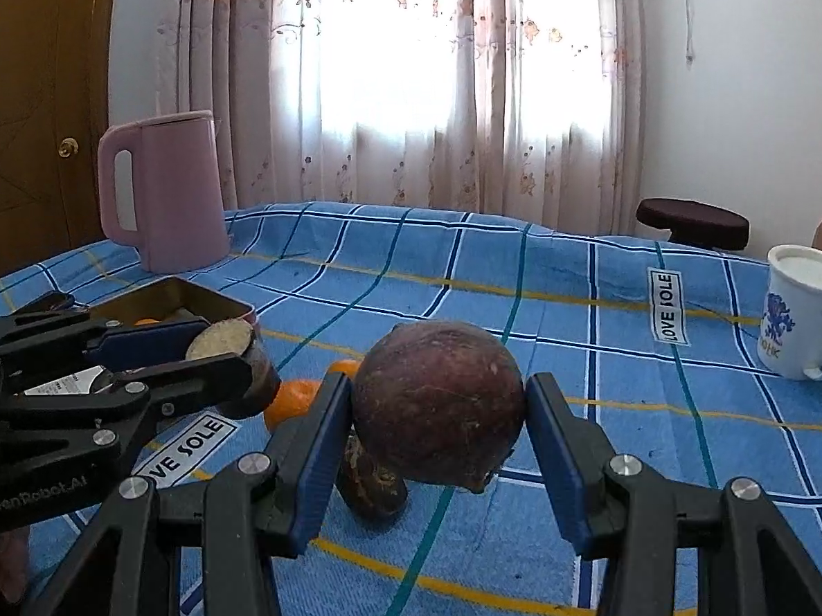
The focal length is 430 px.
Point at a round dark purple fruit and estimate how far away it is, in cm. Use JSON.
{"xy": [439, 412], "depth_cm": 9.8}
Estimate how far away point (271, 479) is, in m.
0.07
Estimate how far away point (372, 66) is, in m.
1.24
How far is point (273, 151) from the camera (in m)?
1.11
